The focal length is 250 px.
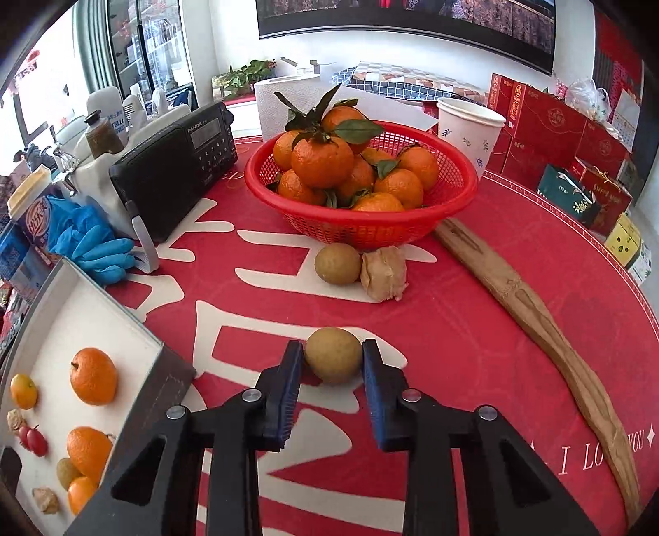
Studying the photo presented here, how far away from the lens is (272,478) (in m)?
0.090

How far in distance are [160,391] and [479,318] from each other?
7.13 inches

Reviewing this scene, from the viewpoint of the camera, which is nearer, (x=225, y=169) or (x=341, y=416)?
(x=341, y=416)

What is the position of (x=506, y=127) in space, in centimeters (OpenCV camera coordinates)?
(85.2, -75.7, 85.0)

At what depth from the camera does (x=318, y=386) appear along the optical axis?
119mm

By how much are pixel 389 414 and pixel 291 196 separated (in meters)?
0.148

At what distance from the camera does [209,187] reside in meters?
0.238

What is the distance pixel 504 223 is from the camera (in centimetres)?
19.1

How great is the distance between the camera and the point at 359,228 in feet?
0.439

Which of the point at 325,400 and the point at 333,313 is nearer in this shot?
the point at 325,400

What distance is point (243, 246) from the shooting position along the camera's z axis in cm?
18.3

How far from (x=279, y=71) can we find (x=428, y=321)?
5.951 feet

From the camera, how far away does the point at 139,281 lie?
0.168 m

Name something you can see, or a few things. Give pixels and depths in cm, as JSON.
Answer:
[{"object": "red tablecloth", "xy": [474, 330], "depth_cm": 13.2}, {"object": "brown round fruit", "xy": [333, 360], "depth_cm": 10.7}]

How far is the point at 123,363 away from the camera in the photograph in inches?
4.73

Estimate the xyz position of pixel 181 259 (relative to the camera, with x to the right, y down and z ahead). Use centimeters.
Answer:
(-12.1, -1.8, 17.9)

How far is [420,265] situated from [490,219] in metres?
0.103

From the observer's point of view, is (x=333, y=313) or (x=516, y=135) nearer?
(x=333, y=313)
